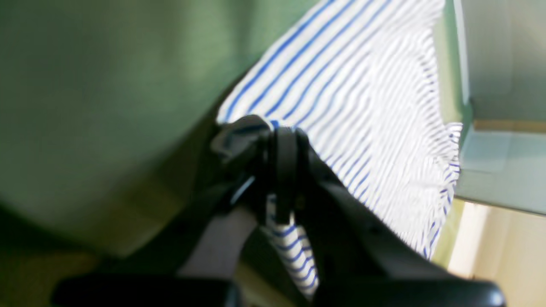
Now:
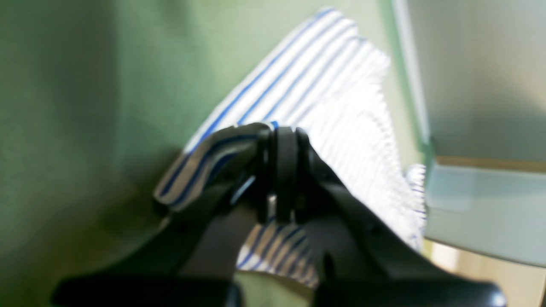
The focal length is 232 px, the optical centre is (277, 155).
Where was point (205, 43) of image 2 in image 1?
out of view
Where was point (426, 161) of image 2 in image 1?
[464, 122]
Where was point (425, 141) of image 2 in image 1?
[465, 102]
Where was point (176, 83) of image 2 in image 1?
out of view
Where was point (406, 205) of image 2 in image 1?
[444, 154]
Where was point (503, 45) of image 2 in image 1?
out of view
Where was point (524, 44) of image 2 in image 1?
out of view
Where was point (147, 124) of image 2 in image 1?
[269, 13]
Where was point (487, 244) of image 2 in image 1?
[520, 201]
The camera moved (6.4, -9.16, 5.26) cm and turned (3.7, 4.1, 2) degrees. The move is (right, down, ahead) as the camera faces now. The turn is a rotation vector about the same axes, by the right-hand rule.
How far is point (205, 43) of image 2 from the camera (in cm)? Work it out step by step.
Same point in image 1: out of view, so can't triangulate
Depth ~ 18.9 cm
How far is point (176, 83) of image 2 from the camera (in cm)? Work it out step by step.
Same point in image 1: out of view, so can't triangulate
Depth ~ 17.4 cm
